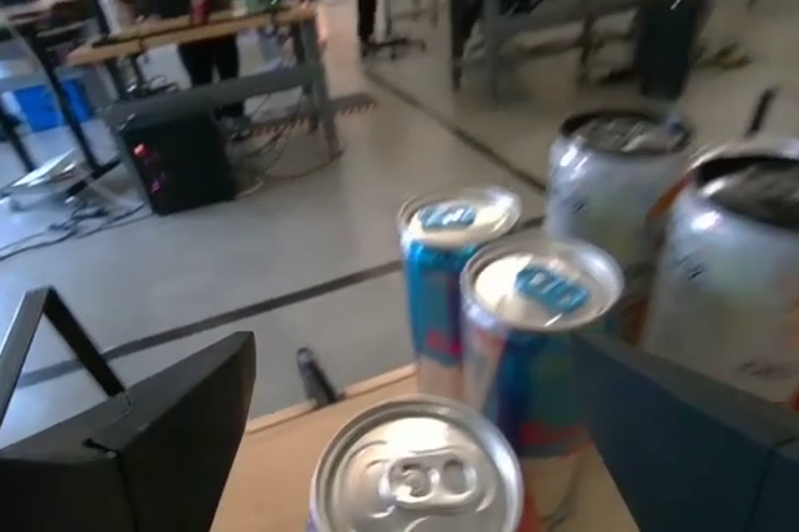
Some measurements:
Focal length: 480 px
The silver-topped can located at column 413, row 472 lies ahead of the gripper tips, along the gripper axis, by 0.01 metres.
To point right at the silver-topped can located at column 413, row 472, the image-frame shift for the gripper is down.
